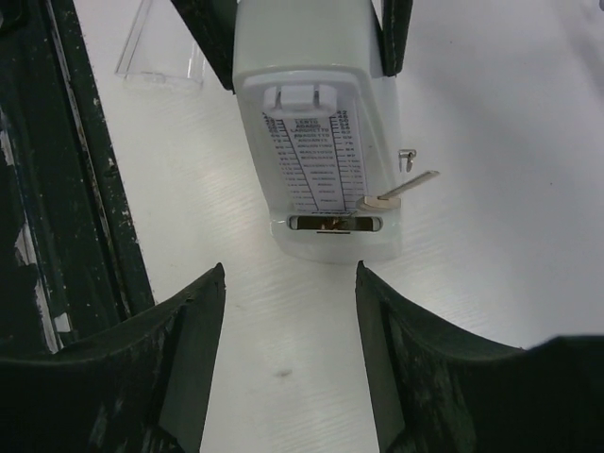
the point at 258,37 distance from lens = 10.2 cm.
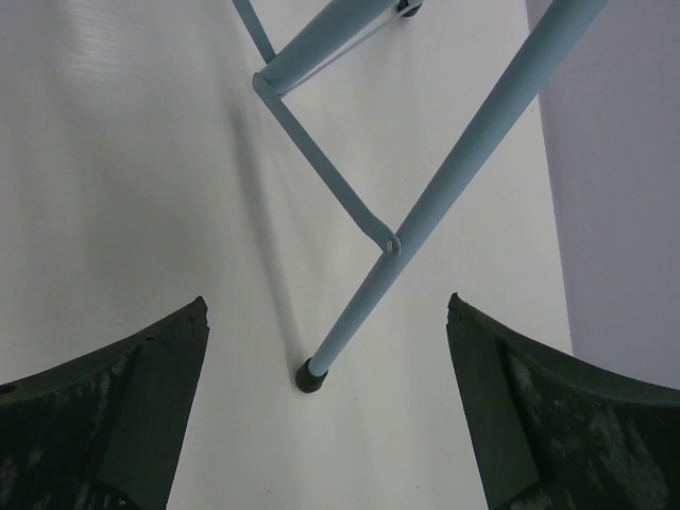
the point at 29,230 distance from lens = 21.8 cm.
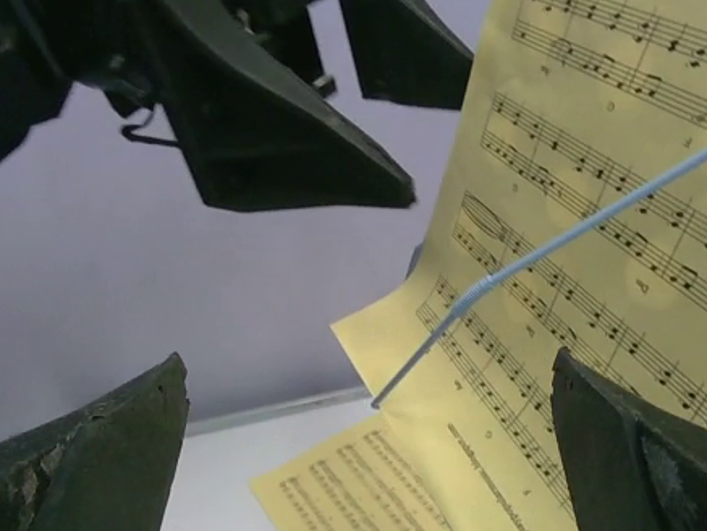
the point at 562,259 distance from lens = 21.3 cm.
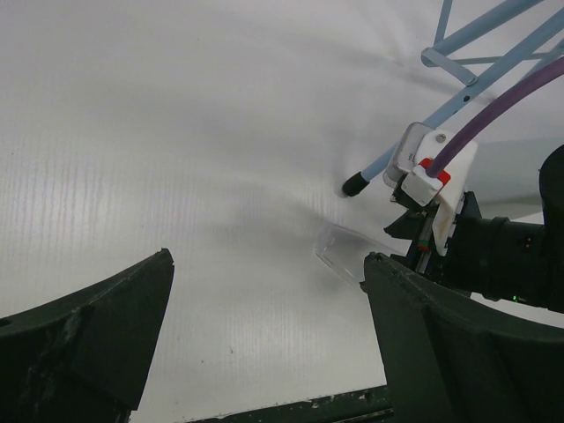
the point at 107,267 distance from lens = 26.7 cm.
